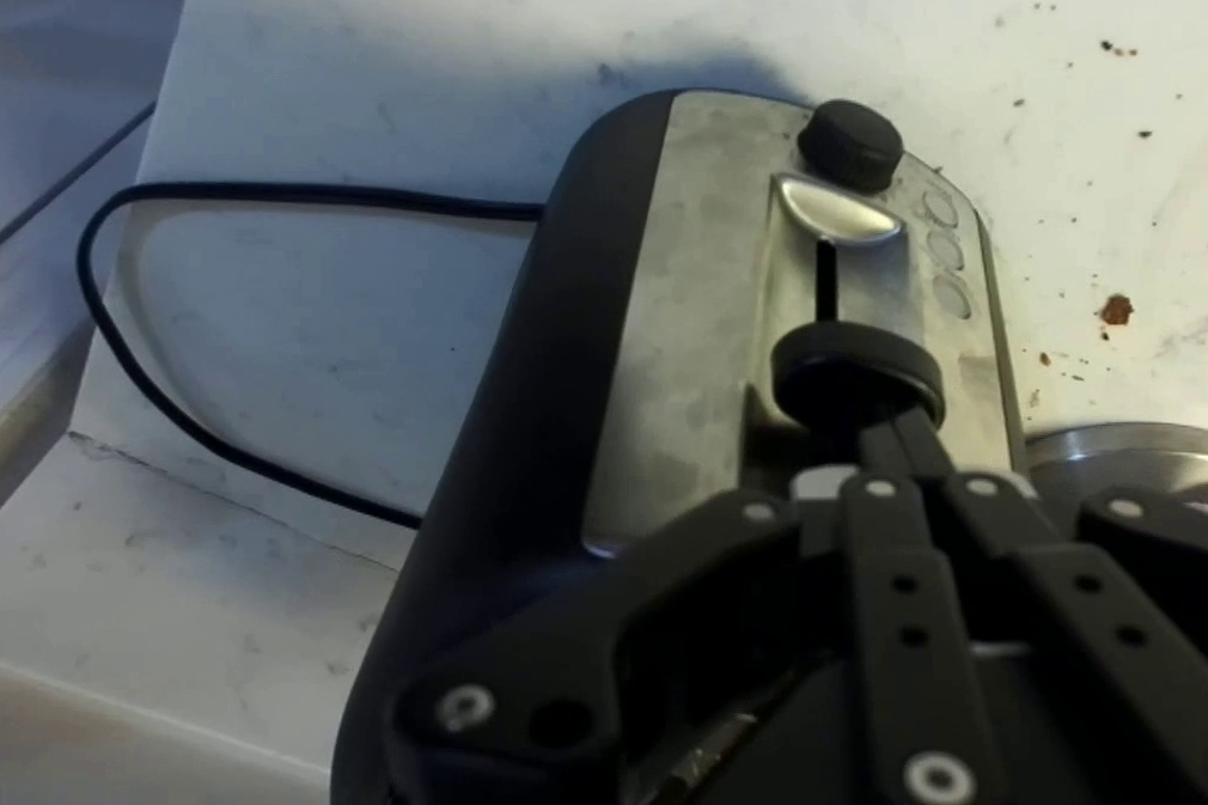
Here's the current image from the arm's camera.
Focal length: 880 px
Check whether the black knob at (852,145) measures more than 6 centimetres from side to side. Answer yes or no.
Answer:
No.
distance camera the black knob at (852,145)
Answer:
23.4 centimetres.
